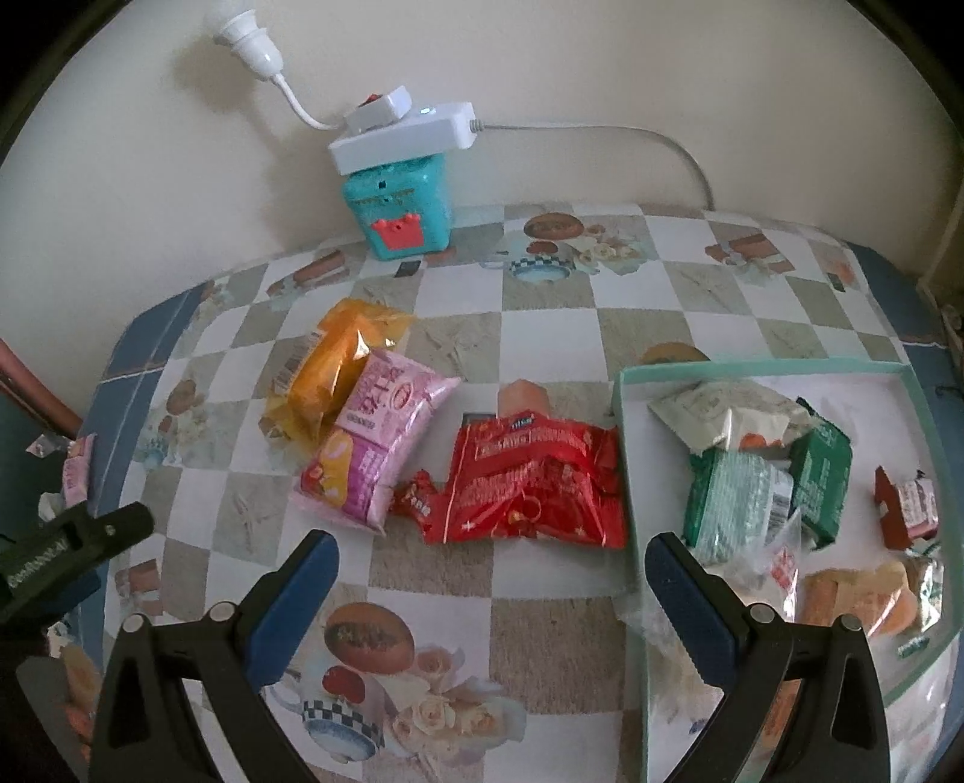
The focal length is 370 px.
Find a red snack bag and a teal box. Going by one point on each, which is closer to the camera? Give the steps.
Red snack bag: pixel (535, 482), depth ≈ 15.9 cm
Teal box: pixel (397, 204), depth ≈ 24.6 cm
Depths: 15.9 < 24.6
Closer to the camera: red snack bag
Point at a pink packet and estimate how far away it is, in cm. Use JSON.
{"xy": [379, 439], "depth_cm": 17.9}
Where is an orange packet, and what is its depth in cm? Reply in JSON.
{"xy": [338, 367], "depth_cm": 21.0}
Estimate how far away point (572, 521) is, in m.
0.155
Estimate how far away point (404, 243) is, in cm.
28.8
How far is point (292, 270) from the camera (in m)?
0.330
